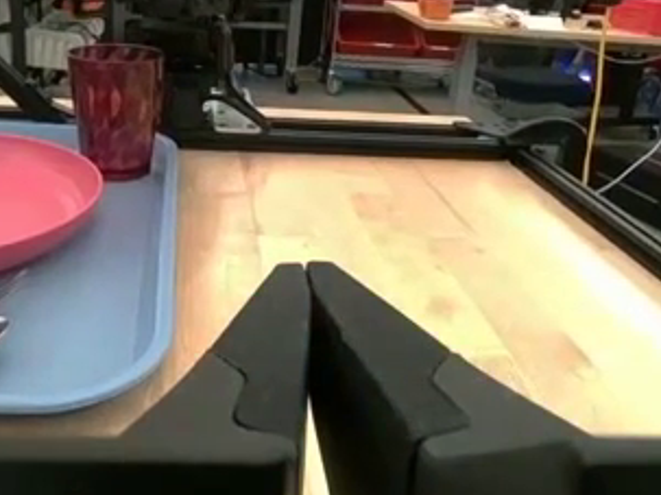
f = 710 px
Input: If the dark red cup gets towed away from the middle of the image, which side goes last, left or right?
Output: Right.
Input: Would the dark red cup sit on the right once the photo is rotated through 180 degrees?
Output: Yes.
